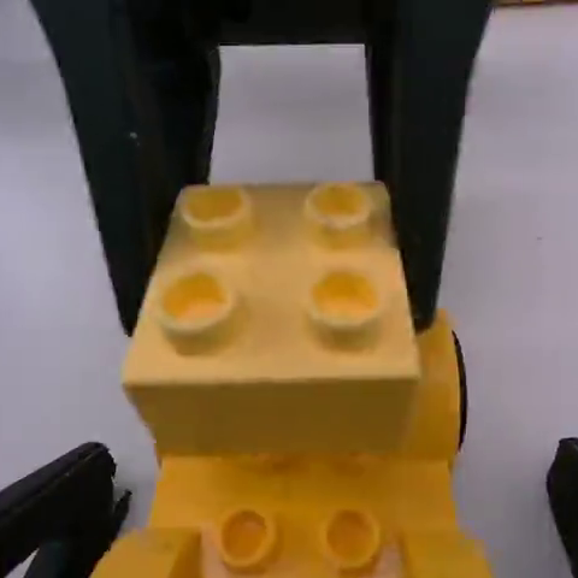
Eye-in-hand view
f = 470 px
Q: Give the sideways, vertical and forward/back distances from the fingertips to the brick seen at (x=276, y=349). Answer in cm. Answer in a sentence.
A: In the end effector's own frame, reaching the brick seen at (x=276, y=349) takes a move of 0.7 centimetres to the left, 4.4 centimetres up and 2.5 centimetres back.
